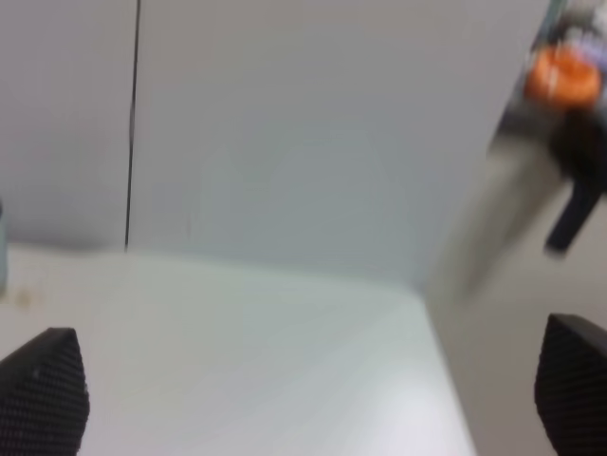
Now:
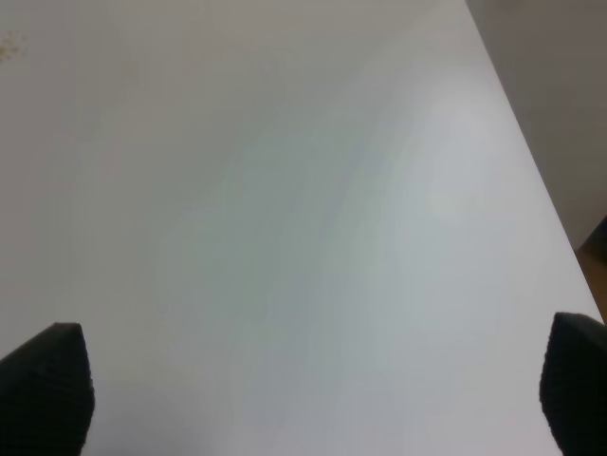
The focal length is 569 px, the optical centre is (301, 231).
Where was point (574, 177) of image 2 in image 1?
out of view
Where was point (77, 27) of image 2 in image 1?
[97, 306]
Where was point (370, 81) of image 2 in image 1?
[335, 390]
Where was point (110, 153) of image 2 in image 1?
[98, 432]
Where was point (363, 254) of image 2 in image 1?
out of view
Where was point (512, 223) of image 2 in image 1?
out of view
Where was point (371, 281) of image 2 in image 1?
out of view
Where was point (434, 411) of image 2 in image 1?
out of view
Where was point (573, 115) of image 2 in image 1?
[524, 418]
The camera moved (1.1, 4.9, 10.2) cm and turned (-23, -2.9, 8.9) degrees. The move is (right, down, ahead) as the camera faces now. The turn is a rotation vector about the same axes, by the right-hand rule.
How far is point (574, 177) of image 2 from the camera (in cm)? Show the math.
In image 1: out of view, so can't triangulate
Depth by eye ≈ 134.4 cm
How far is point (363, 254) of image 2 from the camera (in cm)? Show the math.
In image 1: out of view, so can't triangulate
Depth by eye ≈ 42.6 cm
